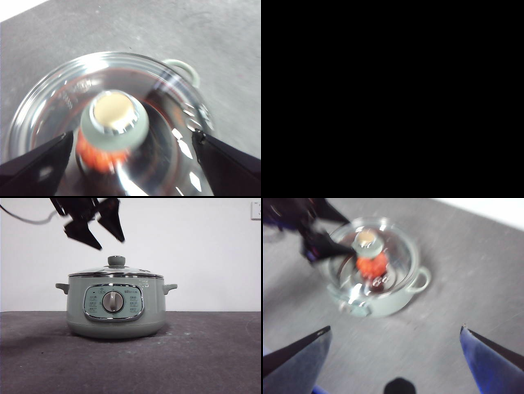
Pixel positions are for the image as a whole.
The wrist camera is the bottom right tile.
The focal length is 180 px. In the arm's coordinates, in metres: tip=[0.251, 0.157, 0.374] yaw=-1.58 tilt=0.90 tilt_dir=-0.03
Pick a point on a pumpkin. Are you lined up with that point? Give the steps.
Pumpkin: at (372, 266)
Where the gripper would land if lowered straight down: (389, 381)
Error right in the image ≈ -0.052 m
Error up in the image ≈ 0.248 m
Image right, in the arm's axes = (cos(yaw), sin(yaw)) = (cos(-1.58), sin(-1.58)) = (-0.009, -1.000)
Image up, in the arm's axes = (-sin(yaw), cos(yaw)) = (1.000, -0.009)
Move = error right × image right + error up × image up = -0.052 × (-0.009, -1.000) + 0.248 × (1.000, -0.009) = (0.248, 0.050) m
Target = tip + move = (0.251, 0.157) + (0.248, 0.050) = (0.499, 0.207) m
Length of the move = √(0.248² + 0.050²) = 0.253 m
Lined up (within 0.02 m)? 0.253 ≥ 0.02, so no
